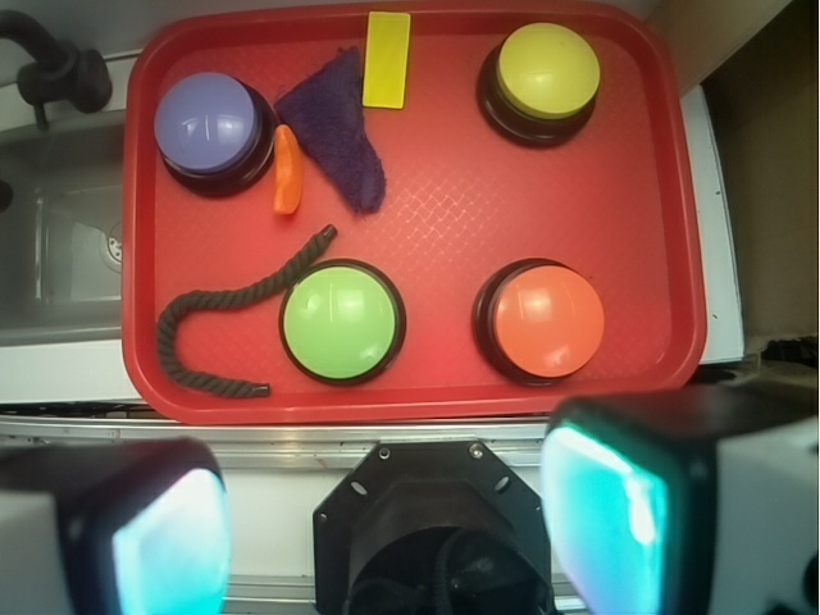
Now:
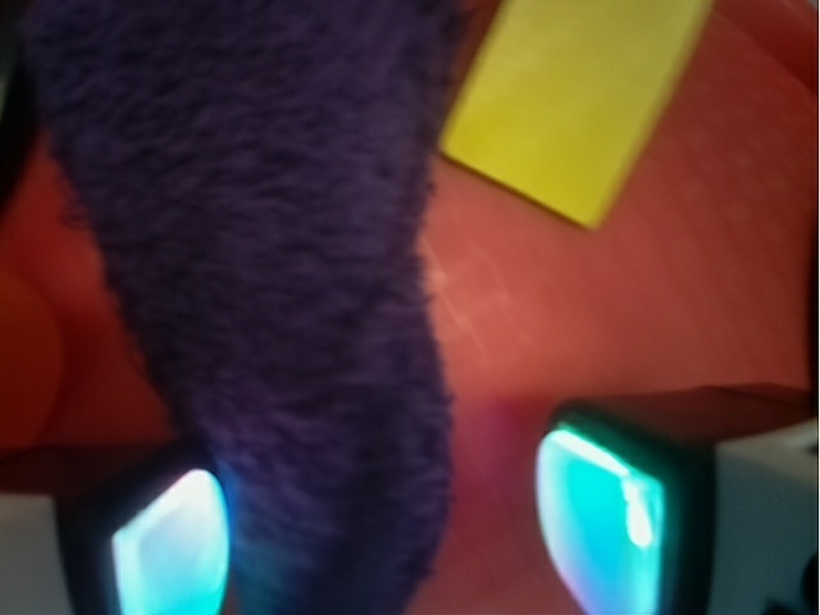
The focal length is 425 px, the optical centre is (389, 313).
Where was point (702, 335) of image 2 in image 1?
[455, 120]
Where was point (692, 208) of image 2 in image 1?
[442, 90]
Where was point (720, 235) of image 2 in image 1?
[453, 93]
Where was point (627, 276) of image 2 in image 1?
[427, 113]
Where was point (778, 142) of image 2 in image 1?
[469, 59]
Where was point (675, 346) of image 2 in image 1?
[447, 125]
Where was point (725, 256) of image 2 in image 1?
[456, 98]
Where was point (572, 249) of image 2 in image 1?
[410, 112]
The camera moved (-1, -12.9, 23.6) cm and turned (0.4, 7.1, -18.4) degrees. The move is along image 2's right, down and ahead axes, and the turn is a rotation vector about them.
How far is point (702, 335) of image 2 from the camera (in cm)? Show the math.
Same point in image 1: (455, 120)
Lens distortion: too large to triangulate
Depth ≈ 8.2 cm
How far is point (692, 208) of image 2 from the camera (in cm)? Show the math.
Same point in image 1: (442, 90)
Lens distortion: too large to triangulate
Depth ≈ 8.3 cm
